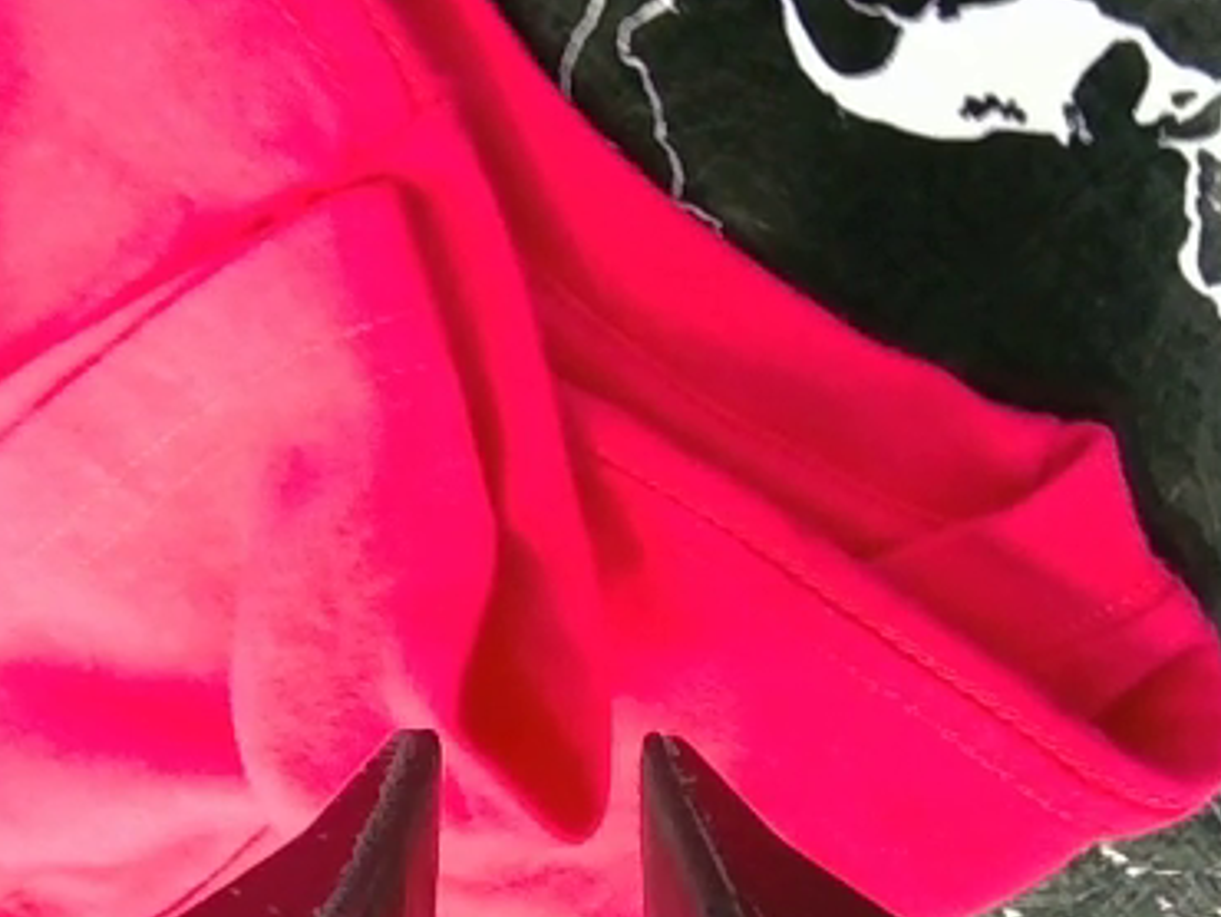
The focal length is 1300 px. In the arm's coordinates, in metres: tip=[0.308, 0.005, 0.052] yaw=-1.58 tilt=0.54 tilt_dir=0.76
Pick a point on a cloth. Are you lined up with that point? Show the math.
Cloth: pixel (130, 371)
Going straight down, the gripper lands at: (595, 683)
Offset right in the picture: about -0.068 m
Offset up in the picture: about 0.032 m
Picture right, in the arm's axes = (cos(yaw), sin(yaw)) = (cos(-1.58), sin(-1.58)) = (-0.009, -1.000)
Picture up, in the arm's axes = (-sin(yaw), cos(yaw)) = (1.000, -0.009)
Move = offset right * picture right + offset up * picture up = -0.068 * (-0.009, -1.000) + 0.032 * (1.000, -0.009) = (0.033, 0.068) m
Goal = tip + move = (0.308, 0.005) + (0.033, 0.068) = (0.341, 0.073) m
Distance to move = sqrt(0.033^2 + 0.068^2) = 0.076 m
Lined up (within 0.02 m)? 0.076 >= 0.02, so no
